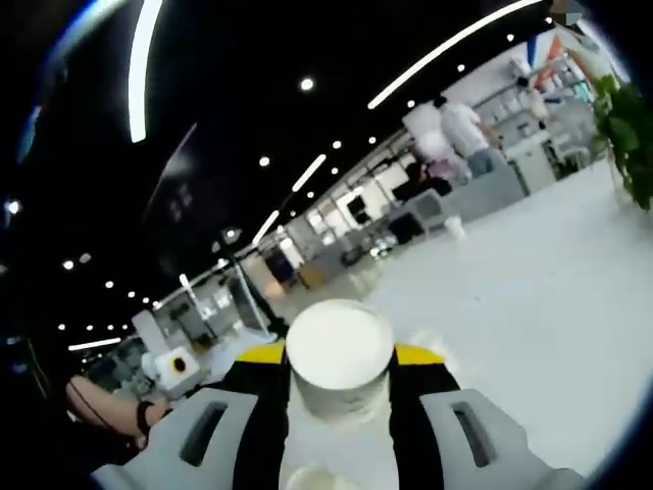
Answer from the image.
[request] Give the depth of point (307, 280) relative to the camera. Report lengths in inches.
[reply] 216.1 inches
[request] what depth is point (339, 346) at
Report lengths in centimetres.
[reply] 9.6 centimetres
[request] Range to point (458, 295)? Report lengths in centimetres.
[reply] 49.5 centimetres
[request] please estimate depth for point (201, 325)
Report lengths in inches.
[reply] 195.4 inches
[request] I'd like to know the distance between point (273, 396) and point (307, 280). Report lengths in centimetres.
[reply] 553.0 centimetres
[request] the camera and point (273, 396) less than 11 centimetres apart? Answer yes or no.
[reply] yes
